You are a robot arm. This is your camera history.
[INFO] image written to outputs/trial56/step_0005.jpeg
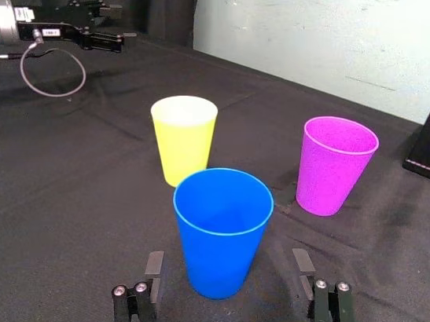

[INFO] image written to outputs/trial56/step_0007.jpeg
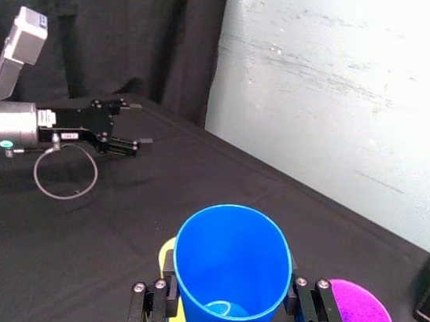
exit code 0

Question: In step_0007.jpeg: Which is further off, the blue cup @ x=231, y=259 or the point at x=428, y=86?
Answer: the point at x=428, y=86

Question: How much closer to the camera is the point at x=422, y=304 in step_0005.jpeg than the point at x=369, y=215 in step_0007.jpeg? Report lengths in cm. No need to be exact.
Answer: 56cm

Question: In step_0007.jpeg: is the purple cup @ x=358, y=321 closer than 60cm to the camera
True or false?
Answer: true

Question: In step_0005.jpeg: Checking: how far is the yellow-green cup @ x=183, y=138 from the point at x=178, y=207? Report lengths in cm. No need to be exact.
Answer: 9cm

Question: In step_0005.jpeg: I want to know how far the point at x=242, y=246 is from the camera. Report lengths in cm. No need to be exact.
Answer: 18cm

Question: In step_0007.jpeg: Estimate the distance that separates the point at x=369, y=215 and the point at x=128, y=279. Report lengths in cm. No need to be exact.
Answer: 66cm

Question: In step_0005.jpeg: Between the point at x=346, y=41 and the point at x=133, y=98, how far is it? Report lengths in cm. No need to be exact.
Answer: 55cm

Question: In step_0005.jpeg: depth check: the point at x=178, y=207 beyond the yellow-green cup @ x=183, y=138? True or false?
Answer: false

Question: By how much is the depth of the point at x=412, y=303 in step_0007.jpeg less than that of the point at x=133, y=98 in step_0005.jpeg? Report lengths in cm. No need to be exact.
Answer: 12cm

